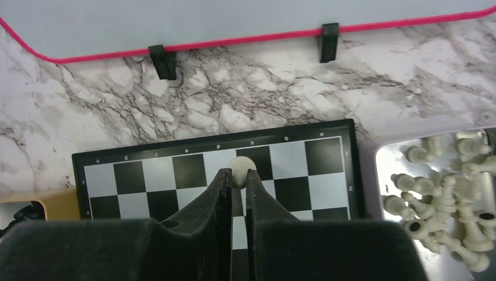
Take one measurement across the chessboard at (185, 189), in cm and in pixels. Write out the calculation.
Physical size ≈ 27.9 cm
Edges: (79, 202), (359, 168)
Size in the image = √((359 - 79)² + (202 - 168)²) = 282 px
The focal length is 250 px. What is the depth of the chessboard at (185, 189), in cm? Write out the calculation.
Depth = focal length · physical size / size in the image = 250 · 27.9 / 282 = 24.7 cm
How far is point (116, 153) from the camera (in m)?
0.253
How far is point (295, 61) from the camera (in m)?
0.244
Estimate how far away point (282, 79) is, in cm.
24.6
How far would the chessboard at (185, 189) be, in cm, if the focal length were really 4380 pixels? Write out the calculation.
Depth = focal length · physical size / size in the image = 4380 · 27.9 / 282 = 433.3 cm
